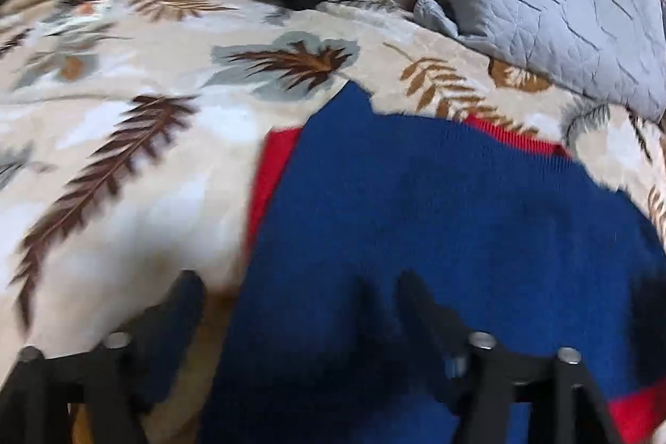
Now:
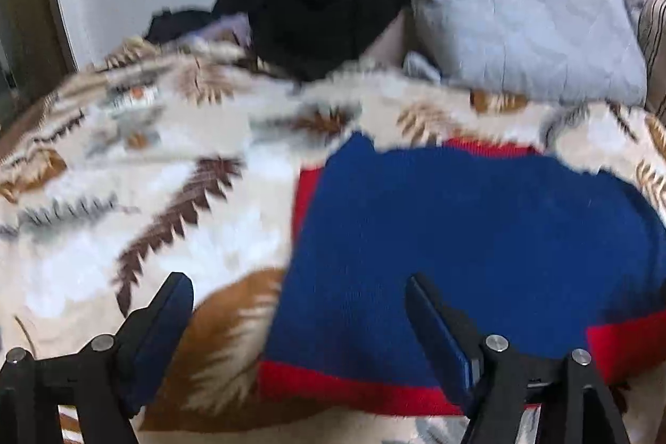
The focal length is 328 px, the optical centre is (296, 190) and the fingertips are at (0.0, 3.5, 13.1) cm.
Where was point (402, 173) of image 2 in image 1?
[403, 148]
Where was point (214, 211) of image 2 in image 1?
[145, 180]
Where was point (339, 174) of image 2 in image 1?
[322, 139]
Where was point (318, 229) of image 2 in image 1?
[285, 215]
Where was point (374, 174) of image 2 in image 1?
[368, 144]
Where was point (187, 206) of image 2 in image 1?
[111, 168]
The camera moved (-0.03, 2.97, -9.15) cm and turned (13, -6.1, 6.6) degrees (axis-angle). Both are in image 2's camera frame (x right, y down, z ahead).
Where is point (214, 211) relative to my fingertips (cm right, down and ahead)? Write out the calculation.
Match in image 1: (145, 180)
Lens distortion: small
Corrected for the turn = (145, 180) rotated by (-13, 6.1, -6.6) degrees = (187, 269)
Shift in y = 269 - 211 = 58 px
Pixels from centre = 269 - 190 = 79 px
Depth = (focal length * move down - pixels from centre * move ahead) / shift = (328 * 2.97 - 79 * (-9.15)) / 58 = (974.16 - (-722.85)) / 58 = 1697.01 / 58 = 29.3 cm
Right of the camera: about -7.5 cm
Down from the camera: about 2.0 cm
From the fingertips = (right, down, depth) - fingertips = (-7.5, 2.0, 29.3) - (0.0, 3.5, 13.1) = (-7.5, -1.5, 16.2) cm
If I closed now, would that point be between the fingertips? no
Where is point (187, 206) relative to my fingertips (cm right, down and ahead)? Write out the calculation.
Match in image 1: (111, 168)
Lens distortion: significant, but it mostly cancels in the depth
Corrected for the turn = (111, 168) rotated by (-13, 6.1, -6.6) degrees = (155, 261)
Shift in y = 261 - 206 = 55 px
Pixels from centre = 261 - 190 = 71 px
Depth = (focal length * move down - pixels from centre * move ahead) / shift = (328 * 2.97 - 71 * (-9.15)) / 55 = (974.16 - (-649.65)) / 55 = 1623.81 / 55 = 29.5 cm
Right of the camera: about -10.2 cm
Down from the camera: about 1.6 cm
From the fingertips = (right, down, depth) - fingertips = (-10.2, 1.6, 29.5) - (0.0, 3.5, 13.1) = (-10.2, -1.9, 16.4) cm
If I closed now, would that point be between the fingertips? no
